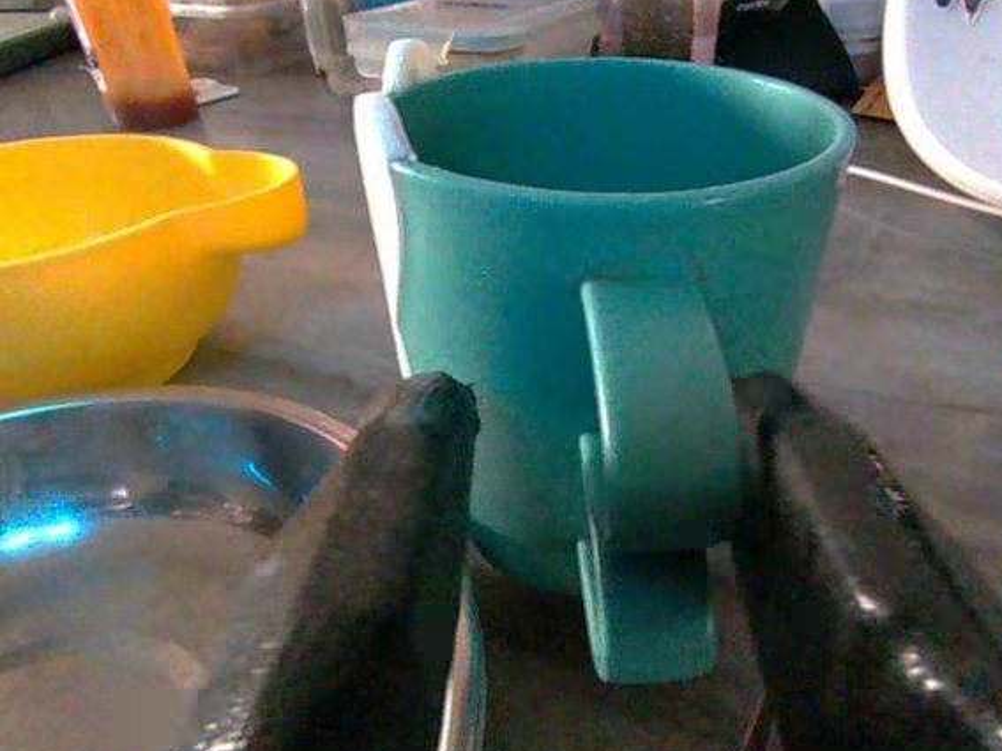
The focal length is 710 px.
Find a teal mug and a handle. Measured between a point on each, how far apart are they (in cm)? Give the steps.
Teal mug: pixel (603, 228), depth ≈ 9.4 cm
Handle: pixel (661, 462), depth ≈ 7.5 cm
Gap in the image plane ≈ 2.9 cm
Depth gap = 9.4 - 7.5 = 1.9 cm
Distance = √(gap in the image plane² + depth gap²) = √(2.9² + 1.9²) = 3.5 cm
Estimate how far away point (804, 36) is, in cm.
44.0
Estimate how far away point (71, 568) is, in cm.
15.0
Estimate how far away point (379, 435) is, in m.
0.078
